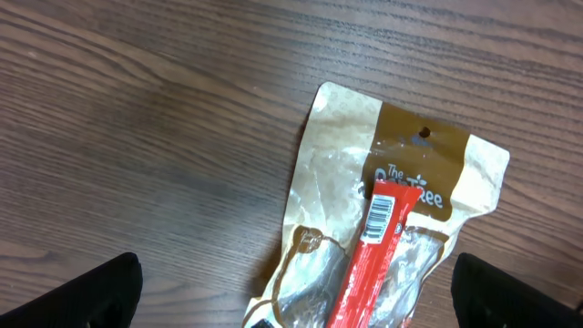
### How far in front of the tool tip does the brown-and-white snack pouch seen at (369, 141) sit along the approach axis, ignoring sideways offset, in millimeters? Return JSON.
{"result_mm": 115}

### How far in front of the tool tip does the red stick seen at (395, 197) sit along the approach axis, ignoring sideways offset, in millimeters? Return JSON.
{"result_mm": 91}

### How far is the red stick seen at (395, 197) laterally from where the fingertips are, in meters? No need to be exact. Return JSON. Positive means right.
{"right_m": 0.07}

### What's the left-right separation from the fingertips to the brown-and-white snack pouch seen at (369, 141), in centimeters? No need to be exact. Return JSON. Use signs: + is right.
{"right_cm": 5}

